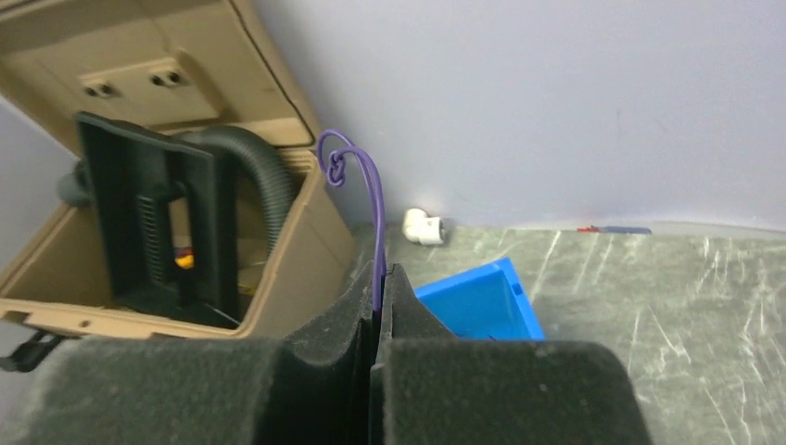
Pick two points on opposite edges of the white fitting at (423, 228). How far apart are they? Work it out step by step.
Actual size ≈ 6.3 cm
Edge pixels: (403, 222), (444, 234)
Size in the image = √((444 - 403)² + (234 - 222)²) = 43 px
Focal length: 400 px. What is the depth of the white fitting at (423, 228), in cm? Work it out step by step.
Distance = focal length · actual size / size in the image = 400 · 6.3 / 43 = 58.6 cm
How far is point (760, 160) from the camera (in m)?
0.376
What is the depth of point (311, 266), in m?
0.480
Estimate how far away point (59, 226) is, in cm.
59.4
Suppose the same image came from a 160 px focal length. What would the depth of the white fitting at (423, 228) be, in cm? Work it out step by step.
Distance = focal length · actual size / size in the image = 160 · 6.3 / 43 = 23.4 cm
